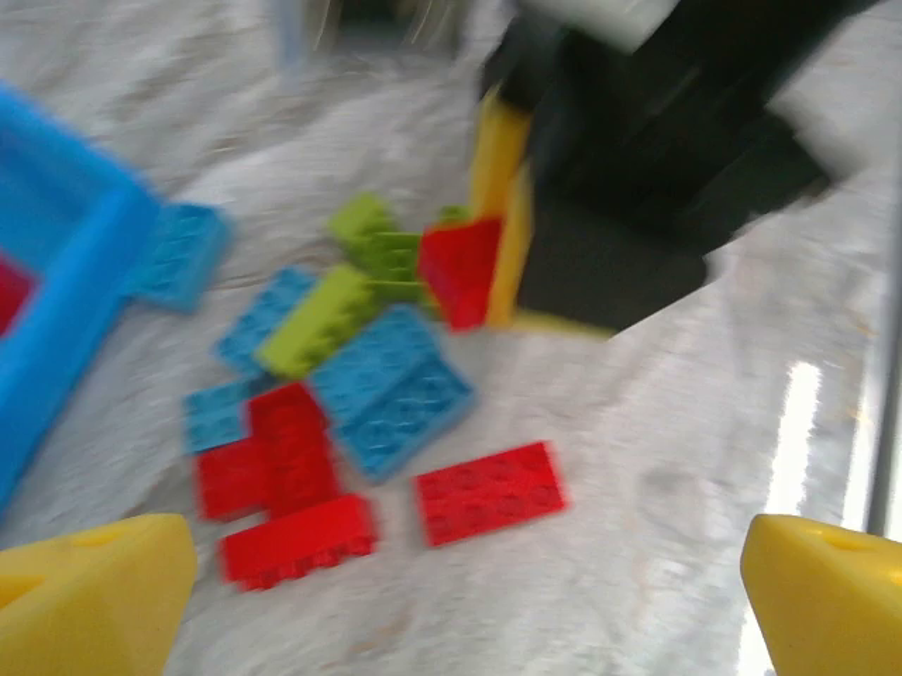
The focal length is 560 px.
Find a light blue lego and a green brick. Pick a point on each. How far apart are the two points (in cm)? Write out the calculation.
Light blue lego: pixel (292, 282), depth ≈ 30.1 cm
Green brick: pixel (343, 302), depth ≈ 27.9 cm
Difference in the image plane ≈ 3.5 cm
Depth difference = 30.1 − 27.9 = 2.2 cm
Distance = √(difference in the image plane² + depth difference²) = √(3.5² + 2.2²) = 4.1 cm
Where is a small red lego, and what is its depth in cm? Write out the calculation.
Location: (471, 499)
Edge pixels: (421, 513), (555, 474)
Apparent span = √((555 − 421)² + (513 − 474)²) = 140 px
True span ≈ 6.2 cm
Depth = focal length × true span / apparent span = 560 × 6.2 / 140 = 24.8 cm
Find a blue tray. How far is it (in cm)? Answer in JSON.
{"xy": [58, 207], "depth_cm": 34.4}
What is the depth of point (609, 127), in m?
0.120
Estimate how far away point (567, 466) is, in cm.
26.3
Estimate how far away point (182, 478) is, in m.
0.284
